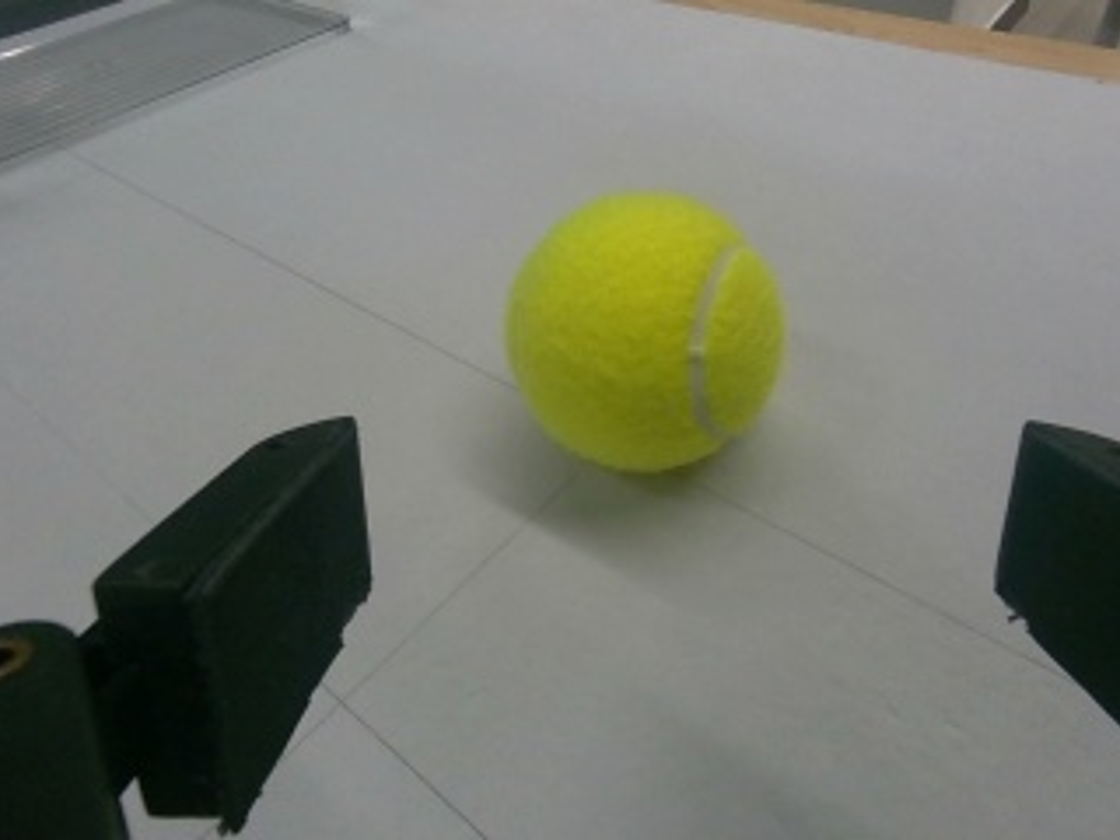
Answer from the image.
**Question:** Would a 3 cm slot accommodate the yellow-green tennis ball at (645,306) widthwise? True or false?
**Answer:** False.

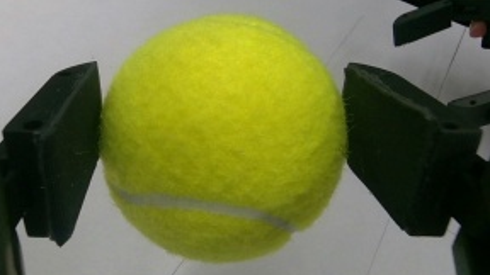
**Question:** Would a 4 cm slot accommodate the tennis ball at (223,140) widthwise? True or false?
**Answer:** False.

